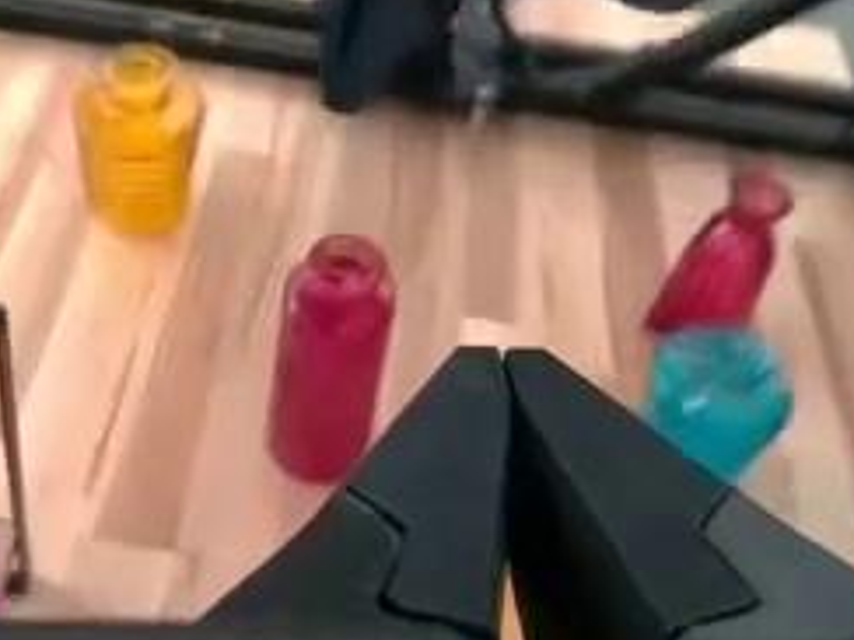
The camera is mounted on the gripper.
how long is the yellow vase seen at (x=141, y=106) The actual length of the yellow vase seen at (x=141, y=106) is close to 107 mm.
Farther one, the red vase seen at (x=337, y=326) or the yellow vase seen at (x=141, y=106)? Between the red vase seen at (x=337, y=326) and the yellow vase seen at (x=141, y=106), the more distant from the lens is the yellow vase.
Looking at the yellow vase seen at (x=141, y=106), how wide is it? The true width of the yellow vase seen at (x=141, y=106) is 66 mm.
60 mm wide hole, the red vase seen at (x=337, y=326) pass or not Yes
